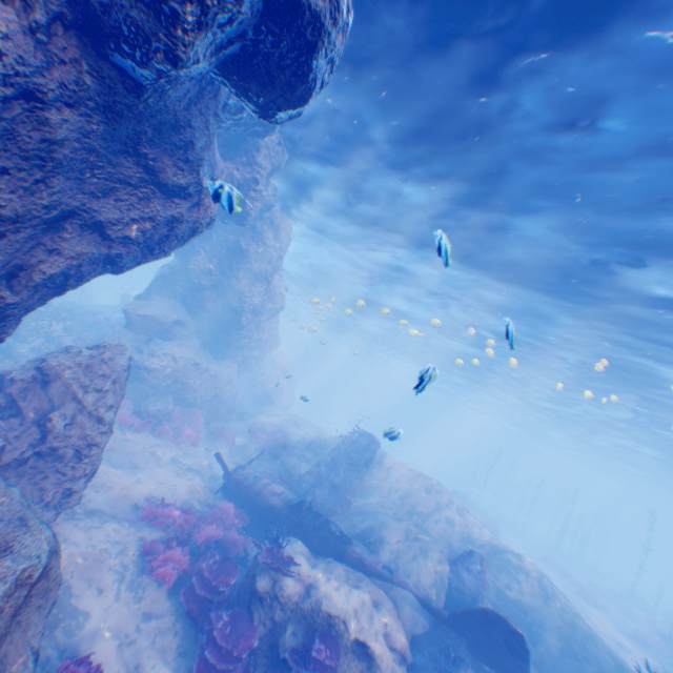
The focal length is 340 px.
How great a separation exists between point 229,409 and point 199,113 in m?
18.2

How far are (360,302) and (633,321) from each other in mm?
11768

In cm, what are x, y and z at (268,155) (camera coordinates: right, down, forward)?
(-254, -679, 1260)

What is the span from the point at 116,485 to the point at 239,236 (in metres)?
12.8

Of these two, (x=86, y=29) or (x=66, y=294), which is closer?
(x=86, y=29)

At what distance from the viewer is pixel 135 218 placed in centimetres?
657

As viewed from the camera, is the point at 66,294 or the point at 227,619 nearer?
the point at 227,619

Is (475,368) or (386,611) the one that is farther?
(475,368)

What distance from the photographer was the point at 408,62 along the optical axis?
8.03m

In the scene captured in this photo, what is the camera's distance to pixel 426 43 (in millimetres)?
7461

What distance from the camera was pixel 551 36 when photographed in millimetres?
6324

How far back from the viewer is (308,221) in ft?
61.6

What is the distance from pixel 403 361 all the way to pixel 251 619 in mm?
39305

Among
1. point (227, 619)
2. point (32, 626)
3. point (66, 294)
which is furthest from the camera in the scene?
point (66, 294)

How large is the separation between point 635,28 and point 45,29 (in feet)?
28.9

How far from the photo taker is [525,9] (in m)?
6.15

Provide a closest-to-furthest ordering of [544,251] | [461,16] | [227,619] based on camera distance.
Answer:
1. [461,16]
2. [227,619]
3. [544,251]

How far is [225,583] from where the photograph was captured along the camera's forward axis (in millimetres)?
8266

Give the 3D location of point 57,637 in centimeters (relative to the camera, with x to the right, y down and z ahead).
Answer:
(-504, 544, 608)

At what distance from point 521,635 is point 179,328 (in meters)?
18.9

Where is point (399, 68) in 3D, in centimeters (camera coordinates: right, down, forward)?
(154, -659, 828)

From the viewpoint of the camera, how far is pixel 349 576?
9617mm

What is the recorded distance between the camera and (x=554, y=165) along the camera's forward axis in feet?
28.6
